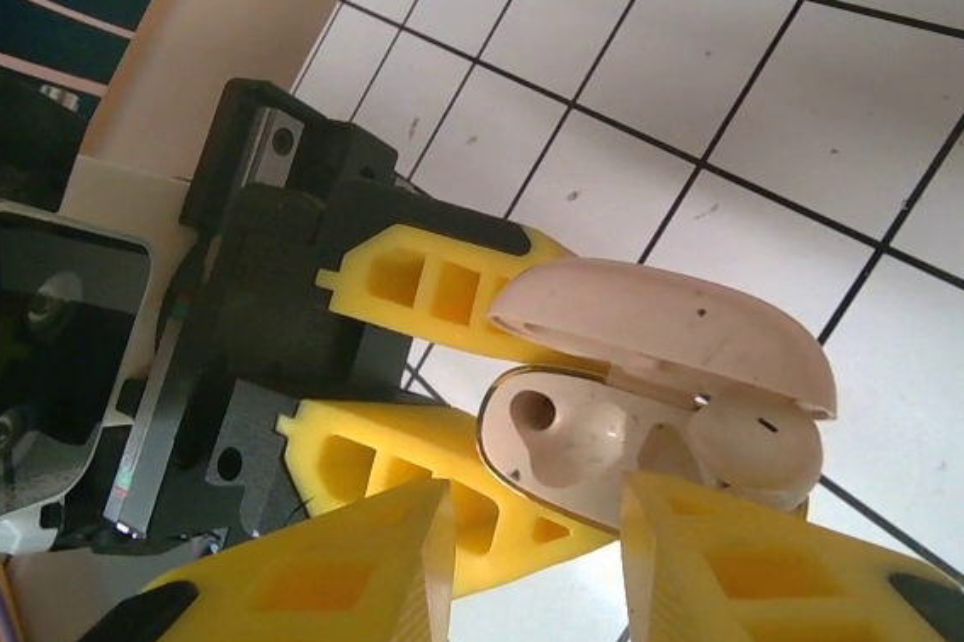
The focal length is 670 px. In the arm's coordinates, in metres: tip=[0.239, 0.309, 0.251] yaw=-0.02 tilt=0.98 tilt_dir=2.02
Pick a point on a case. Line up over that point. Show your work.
Case: pixel (623, 442)
Going straight down, the gripper lands at: (592, 510)
Offset right in the picture: about 0.006 m
Offset up in the picture: about 0.010 m
Picture right, in the arm's axes = (cos(yaw), sin(yaw)) = (cos(-0.02), sin(-0.02)) = (1.000, -0.020)
Picture up, in the arm's axes = (-sin(yaw), cos(yaw)) = (0.020, 1.000)
Move = offset right * picture right + offset up * picture up = 0.006 * (1.000, -0.020) + 0.010 * (0.020, 1.000) = (0.006, 0.010) m
Goal = tip + move = (0.239, 0.309) + (0.006, 0.010) = (0.245, 0.319) m
Length of the move = sqrt(0.006^2 + 0.010^2) = 0.012 m
Lined up to begin with (within 0.02 m)? 0.012 < 0.02, so yes
